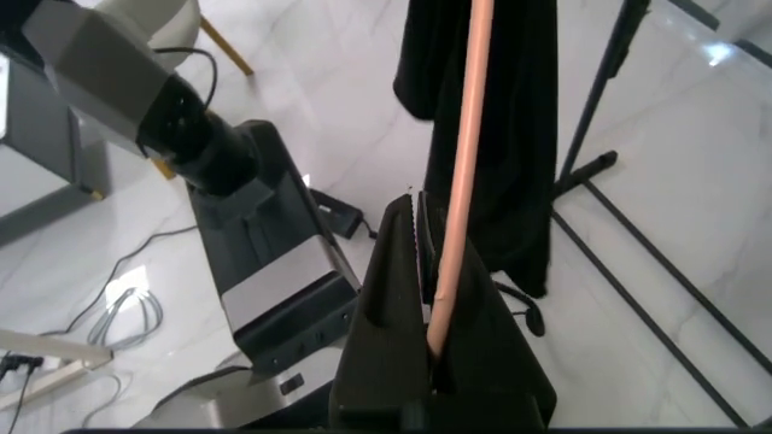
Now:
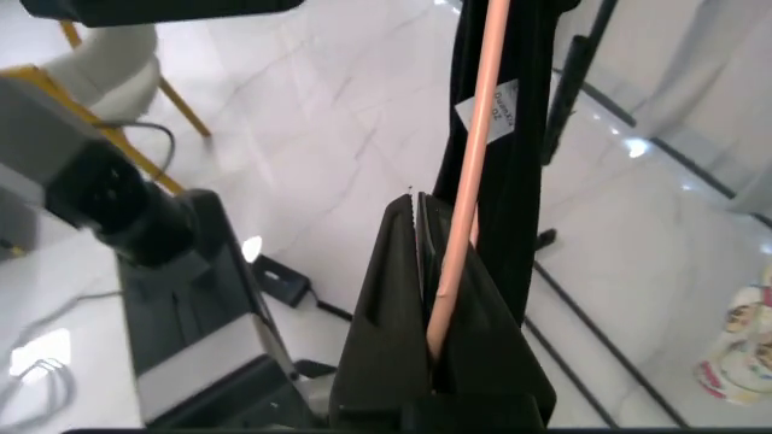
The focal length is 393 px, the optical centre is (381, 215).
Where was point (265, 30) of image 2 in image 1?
out of view
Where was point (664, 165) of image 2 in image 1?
[750, 72]
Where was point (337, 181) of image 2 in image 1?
[382, 112]
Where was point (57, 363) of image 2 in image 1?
[146, 292]
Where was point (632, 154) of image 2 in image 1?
[712, 62]
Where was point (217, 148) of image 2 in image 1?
[260, 87]
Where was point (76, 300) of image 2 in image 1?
[152, 238]
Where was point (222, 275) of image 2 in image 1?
[286, 200]
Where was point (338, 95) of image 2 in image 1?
[378, 20]
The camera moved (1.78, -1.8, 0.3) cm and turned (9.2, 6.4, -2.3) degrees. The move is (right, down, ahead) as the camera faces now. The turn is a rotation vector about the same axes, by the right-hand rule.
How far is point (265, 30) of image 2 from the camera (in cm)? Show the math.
Match in image 1: out of view, so can't triangulate
Depth by eye ≈ 206.5 cm
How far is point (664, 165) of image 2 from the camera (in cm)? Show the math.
Match in image 1: (750, 72)
Lens distortion: too large to triangulate
Depth by eye ≈ 133.7 cm
